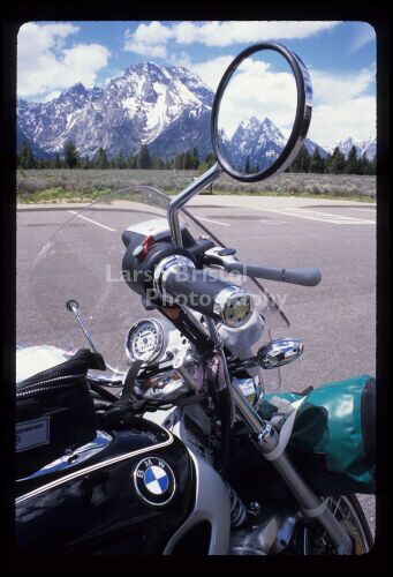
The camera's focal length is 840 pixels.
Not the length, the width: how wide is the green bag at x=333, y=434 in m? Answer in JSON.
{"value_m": 0.22}
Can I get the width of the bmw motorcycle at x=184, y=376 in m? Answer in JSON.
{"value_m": 0.95}
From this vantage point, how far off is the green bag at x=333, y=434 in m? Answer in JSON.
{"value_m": 1.67}
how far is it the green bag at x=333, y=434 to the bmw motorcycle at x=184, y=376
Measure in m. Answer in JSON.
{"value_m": 0.32}
